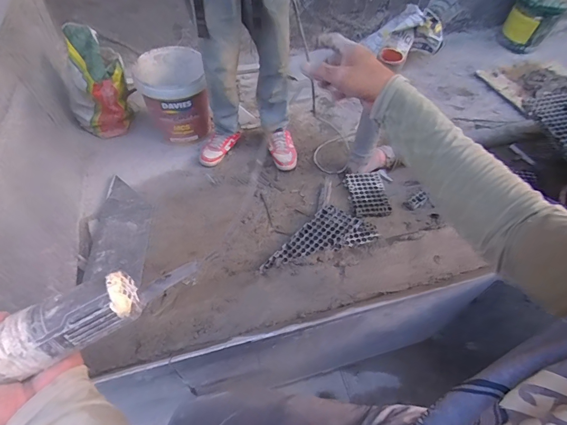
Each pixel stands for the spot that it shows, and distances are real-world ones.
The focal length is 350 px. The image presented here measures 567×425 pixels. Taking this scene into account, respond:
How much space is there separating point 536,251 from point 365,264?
30.0 centimetres

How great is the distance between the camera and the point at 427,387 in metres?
0.849

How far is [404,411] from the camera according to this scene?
516 millimetres

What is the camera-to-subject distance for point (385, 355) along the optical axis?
88.5 centimetres

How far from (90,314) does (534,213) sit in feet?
1.508

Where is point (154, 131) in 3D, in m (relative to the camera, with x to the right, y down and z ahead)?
(-0.663, -0.416, 1.801)

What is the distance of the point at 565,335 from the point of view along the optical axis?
0.795ft

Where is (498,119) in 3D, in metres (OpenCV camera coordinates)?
(1.125, -0.487, 1.834)

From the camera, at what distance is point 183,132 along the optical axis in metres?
1.618

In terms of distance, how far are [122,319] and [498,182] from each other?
43.1 centimetres

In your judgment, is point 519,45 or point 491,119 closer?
point 491,119

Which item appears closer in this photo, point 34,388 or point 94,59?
point 34,388

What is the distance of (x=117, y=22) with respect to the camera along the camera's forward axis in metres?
1.830

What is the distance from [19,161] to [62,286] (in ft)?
1.340

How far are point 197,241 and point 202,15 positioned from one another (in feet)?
2.481

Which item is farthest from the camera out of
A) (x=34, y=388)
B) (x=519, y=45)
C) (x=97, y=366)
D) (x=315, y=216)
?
(x=519, y=45)

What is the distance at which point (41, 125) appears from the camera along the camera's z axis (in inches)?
50.85

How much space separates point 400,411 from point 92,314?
0.450 metres

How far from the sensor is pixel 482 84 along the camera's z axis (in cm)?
211.4

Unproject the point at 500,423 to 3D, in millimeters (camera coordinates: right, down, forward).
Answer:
(153, 149, 248)

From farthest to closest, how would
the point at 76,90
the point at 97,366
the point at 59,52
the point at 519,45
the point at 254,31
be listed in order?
the point at 519,45, the point at 59,52, the point at 76,90, the point at 254,31, the point at 97,366

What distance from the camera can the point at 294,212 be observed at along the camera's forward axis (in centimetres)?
143.2

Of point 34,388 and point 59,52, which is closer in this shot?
point 34,388
